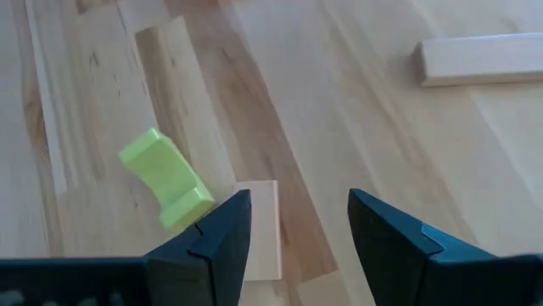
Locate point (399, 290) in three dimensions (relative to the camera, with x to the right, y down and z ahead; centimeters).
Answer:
(3.1, 3.5, 6.9)

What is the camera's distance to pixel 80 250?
7.49 inches

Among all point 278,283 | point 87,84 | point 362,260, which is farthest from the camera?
point 87,84

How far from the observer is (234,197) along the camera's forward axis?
0.098m

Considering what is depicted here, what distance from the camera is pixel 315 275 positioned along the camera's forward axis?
174mm

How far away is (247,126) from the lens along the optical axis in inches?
7.94

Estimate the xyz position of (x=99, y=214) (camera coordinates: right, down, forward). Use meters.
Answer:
(-0.126, 0.043, 0.195)

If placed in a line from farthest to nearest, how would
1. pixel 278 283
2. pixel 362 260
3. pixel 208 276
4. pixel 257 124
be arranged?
pixel 257 124, pixel 278 283, pixel 362 260, pixel 208 276

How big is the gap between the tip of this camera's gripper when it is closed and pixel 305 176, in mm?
81

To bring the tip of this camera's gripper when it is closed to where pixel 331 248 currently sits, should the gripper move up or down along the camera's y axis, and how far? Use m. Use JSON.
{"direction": "down", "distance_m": 0.042}

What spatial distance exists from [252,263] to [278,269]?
1.7 centimetres

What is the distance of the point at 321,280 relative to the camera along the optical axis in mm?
174

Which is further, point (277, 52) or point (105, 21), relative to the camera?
point (105, 21)

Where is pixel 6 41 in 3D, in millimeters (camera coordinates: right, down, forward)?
(-236, -99, 239)

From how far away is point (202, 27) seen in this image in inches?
8.84

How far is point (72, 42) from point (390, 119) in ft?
0.878

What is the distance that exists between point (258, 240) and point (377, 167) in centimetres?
9.3

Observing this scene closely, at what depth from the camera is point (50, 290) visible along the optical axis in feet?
0.121

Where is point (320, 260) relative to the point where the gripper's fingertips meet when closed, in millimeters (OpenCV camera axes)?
(18, 50, 67)

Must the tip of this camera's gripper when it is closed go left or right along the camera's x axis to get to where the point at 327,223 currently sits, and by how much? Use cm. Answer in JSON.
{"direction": "right", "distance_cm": 2.3}

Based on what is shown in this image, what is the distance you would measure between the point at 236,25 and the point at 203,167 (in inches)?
4.63

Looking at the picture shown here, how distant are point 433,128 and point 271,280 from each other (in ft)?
0.492

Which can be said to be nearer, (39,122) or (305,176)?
(305,176)

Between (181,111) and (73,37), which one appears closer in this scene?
(181,111)

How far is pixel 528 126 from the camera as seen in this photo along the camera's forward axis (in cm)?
18.6

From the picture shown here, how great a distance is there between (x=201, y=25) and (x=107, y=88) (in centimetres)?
9.1

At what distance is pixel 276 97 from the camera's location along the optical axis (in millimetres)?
205
